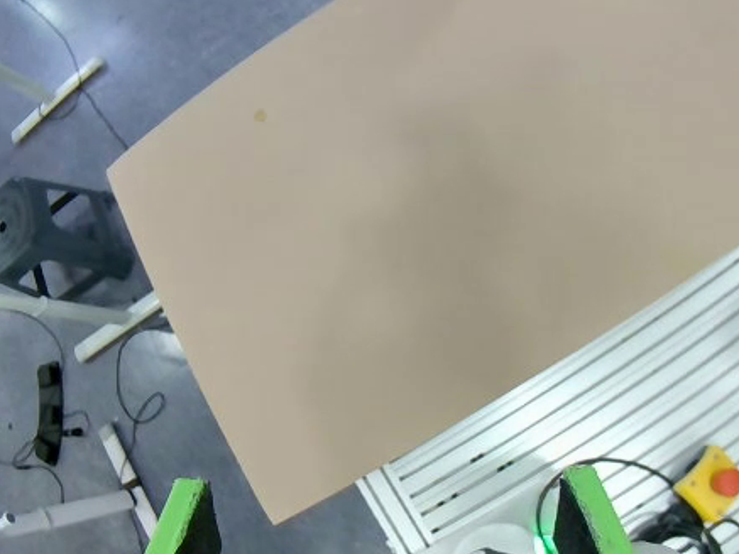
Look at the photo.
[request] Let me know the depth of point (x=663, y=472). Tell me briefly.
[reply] Point (x=663, y=472) is at a depth of 0.75 m.
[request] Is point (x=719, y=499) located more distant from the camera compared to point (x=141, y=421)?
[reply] No.
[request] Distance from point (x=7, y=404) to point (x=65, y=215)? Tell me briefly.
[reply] Point (x=7, y=404) lies at a distance from point (x=65, y=215) of about 0.74 m.
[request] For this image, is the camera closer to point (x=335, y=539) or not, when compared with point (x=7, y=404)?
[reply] Yes.
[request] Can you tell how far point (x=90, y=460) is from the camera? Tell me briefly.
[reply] The distance from the camera to point (x=90, y=460) is 1.86 m.
